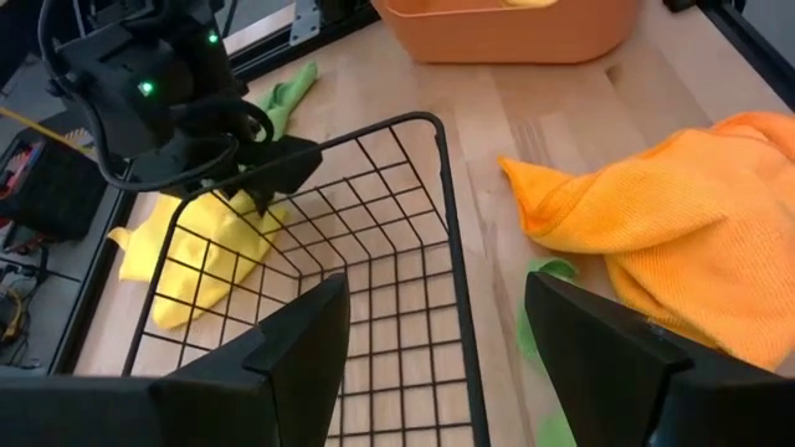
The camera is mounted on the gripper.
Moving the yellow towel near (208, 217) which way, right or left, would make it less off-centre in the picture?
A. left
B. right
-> B
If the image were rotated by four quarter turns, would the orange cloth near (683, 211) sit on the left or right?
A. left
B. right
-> B
